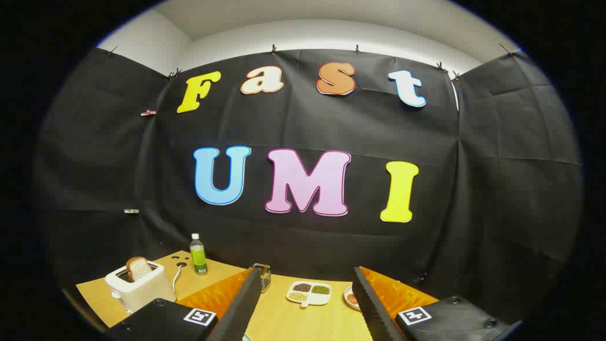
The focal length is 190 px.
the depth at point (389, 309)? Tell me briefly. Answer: The camera sees point (389, 309) at a depth of 6.7 cm.
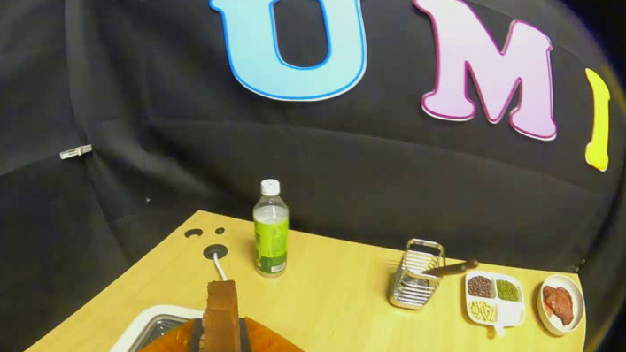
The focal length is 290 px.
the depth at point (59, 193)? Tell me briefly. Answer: The camera sees point (59, 193) at a depth of 55.2 cm.
